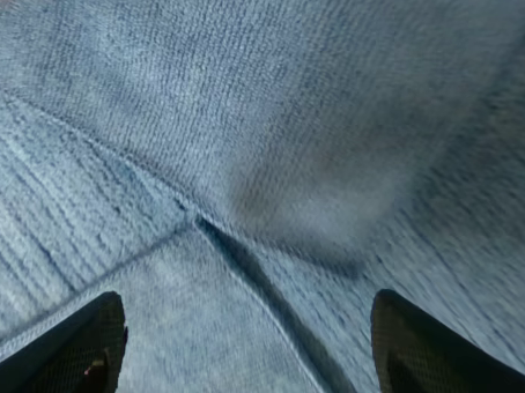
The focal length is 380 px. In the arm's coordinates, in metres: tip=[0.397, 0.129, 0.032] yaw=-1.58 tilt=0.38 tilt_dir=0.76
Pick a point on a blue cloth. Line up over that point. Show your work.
Blue cloth: at (239, 149)
Spot straight below the gripper: (275, 259)
Error right in the image: about -0.013 m
Error up in the image: about 0.040 m
Image right, in the arm's axes = (cos(yaw), sin(yaw)) = (cos(-1.58), sin(-1.58)) = (-0.009, -1.000)
Image up, in the arm's axes = (-sin(yaw), cos(yaw)) = (1.000, -0.009)
Move = error right * image right + error up * image up = -0.013 * (-0.009, -1.000) + 0.040 * (1.000, -0.009) = (0.040, 0.013) m
New position = tip + move = (0.397, 0.129) + (0.040, 0.013) = (0.437, 0.142) m
Distance to move = sqrt(0.040^2 + 0.013^2) = 0.042 m
Already lined up (within 0.02 m)? 0.042 >= 0.02, so no
